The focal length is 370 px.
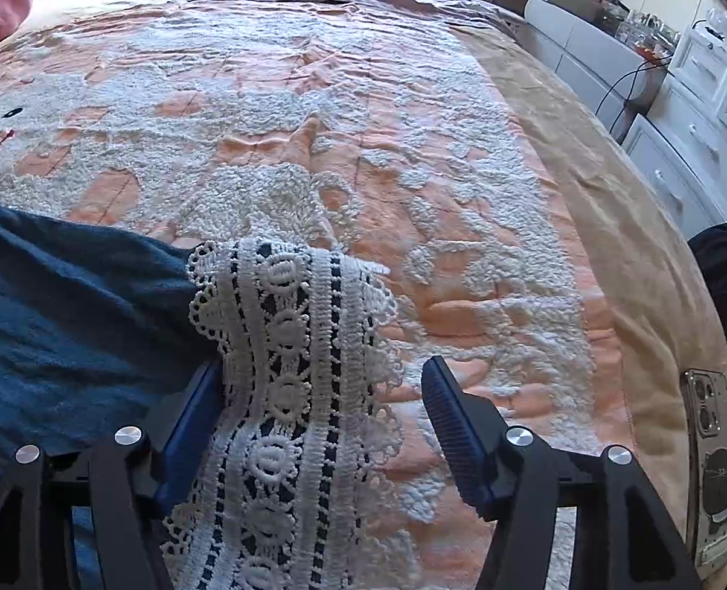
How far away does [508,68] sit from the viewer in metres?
0.43

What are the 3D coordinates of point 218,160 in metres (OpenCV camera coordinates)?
(-0.091, -0.085, 0.210)

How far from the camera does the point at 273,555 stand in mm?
84

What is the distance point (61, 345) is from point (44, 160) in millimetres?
185

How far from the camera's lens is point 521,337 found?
172mm

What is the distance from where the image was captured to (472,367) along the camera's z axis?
161 millimetres

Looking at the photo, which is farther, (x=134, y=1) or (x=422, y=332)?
(x=134, y=1)

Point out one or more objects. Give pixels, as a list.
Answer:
- lace hem (291,368)
- phone (714,451)

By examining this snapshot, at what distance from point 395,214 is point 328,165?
0.05 m

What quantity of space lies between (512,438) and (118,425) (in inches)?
4.83

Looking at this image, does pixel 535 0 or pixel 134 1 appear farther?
pixel 535 0

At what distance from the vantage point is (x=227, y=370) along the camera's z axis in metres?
0.10

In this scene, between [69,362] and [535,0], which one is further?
[535,0]

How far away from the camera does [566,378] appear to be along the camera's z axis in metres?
0.16

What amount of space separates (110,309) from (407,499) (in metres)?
0.13

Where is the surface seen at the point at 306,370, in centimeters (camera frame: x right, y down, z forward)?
(-1.6, 2.1, 10.1)

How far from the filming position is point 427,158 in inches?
9.45

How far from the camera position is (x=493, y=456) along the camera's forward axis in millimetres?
72
